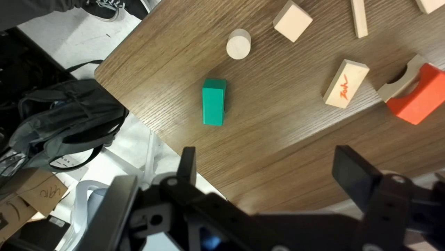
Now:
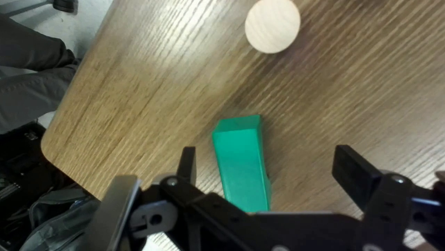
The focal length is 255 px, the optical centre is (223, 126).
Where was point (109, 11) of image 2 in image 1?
[154, 11]
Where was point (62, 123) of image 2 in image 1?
[112, 62]
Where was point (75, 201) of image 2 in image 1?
[57, 102]
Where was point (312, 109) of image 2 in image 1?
[250, 82]
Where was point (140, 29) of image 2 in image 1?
[171, 24]
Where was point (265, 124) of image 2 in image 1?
[228, 85]
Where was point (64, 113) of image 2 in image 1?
[115, 58]
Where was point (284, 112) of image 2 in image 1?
[238, 80]
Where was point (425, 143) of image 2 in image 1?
[295, 105]
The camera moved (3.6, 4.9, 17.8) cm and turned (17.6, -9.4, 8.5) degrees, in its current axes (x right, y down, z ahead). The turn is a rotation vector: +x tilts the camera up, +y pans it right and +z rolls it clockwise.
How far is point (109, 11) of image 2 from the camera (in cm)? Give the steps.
Same point in image 1: (154, 11)
Lens distortion: small
Without the rotation = (154, 11) rotated by (-17.6, 9.4, -8.5) degrees = (192, 105)
Shift in y = 105 - 11 = 94 px
Pixels from centre = 105 - 126 = -21 px
Depth = (focal length · move down - pixels from centre · move ahead) / shift = (255 · 4.9 - (-21) · 17.8) / 94 = (1249.5 - (-373.8)) / 94 = 1623.3 / 94 = 17.3 cm
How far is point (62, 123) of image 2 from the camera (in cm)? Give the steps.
Same point in image 1: (112, 62)
Lens distortion: small
Without the rotation = (112, 62) rotated by (-17.6, 9.4, -8.5) degrees = (159, 156)
Shift in x = 159 - 62 = 97 px
Pixels from centre = 159 - 223 = -64 px
Depth = (focal length · move right - pixels from centre · move ahead) / shift = (255 · 3.6 - (-64) · 17.8) / 97 = (918 - (-1139.2)) / 97 = 2057.2 / 97 = 21.2 cm
